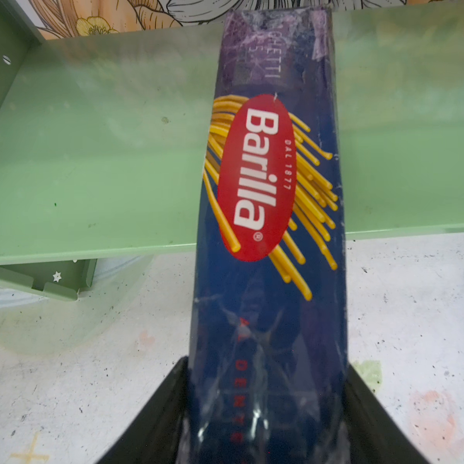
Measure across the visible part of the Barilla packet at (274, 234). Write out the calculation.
True span ≈ 5.0 cm
Opposite edges: (197, 236), (344, 234)
Span in pixels = √((344 - 197)² + (236 - 234)²) = 147 px
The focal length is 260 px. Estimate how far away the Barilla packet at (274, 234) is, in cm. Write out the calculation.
Distance from the camera = focal length · true span / span in pixels = 260 · 5.0 / 147 = 8.8 cm
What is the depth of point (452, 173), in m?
0.151
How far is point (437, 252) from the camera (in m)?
0.256
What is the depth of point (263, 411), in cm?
6.9
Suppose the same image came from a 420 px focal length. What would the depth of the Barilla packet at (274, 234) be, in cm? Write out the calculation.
Distance from the camera = focal length · true span / span in pixels = 420 · 5.0 / 147 = 14.3 cm
